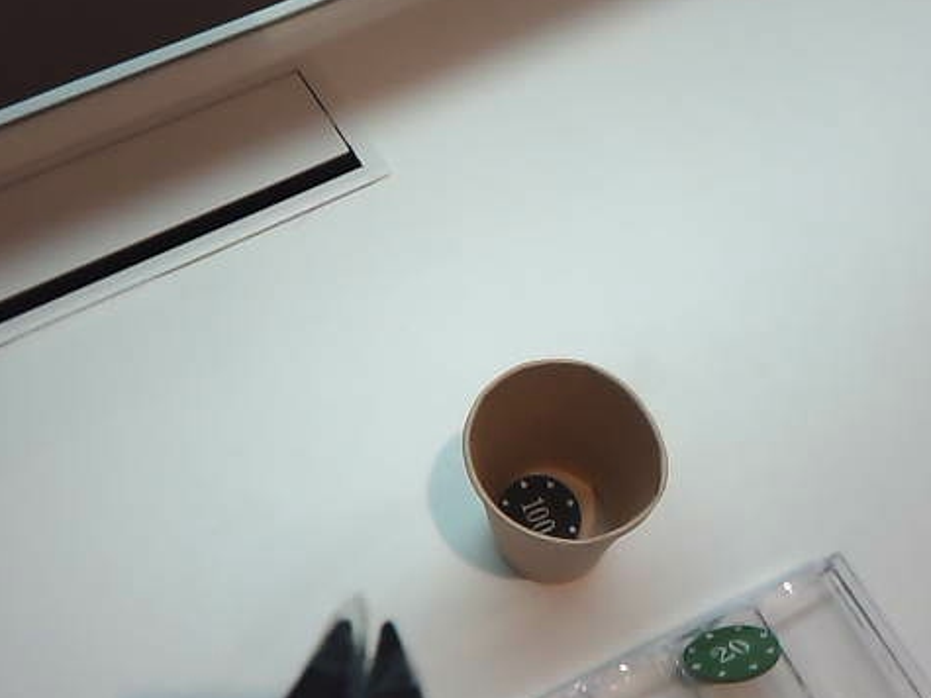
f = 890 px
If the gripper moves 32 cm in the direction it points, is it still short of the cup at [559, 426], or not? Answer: no
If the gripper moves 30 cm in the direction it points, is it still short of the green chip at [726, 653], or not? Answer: no
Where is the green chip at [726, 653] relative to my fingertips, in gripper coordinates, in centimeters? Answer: Go 12.0 cm to the right, 22.0 cm down and 18.4 cm forward.
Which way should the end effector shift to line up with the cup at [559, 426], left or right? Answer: Easy: right.
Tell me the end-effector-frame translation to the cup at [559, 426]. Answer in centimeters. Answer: In the gripper's frame, the offset from the fingertips to the cup at [559, 426] is 5.5 cm to the right, 15.4 cm down and 24.7 cm forward.
